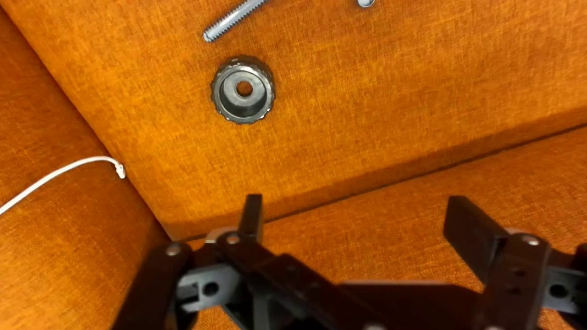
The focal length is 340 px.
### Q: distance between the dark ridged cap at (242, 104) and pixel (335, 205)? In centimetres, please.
16.3

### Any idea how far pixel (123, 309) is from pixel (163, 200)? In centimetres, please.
34.7

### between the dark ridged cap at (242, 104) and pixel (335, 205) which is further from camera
pixel (335, 205)

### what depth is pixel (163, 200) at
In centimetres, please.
41.1

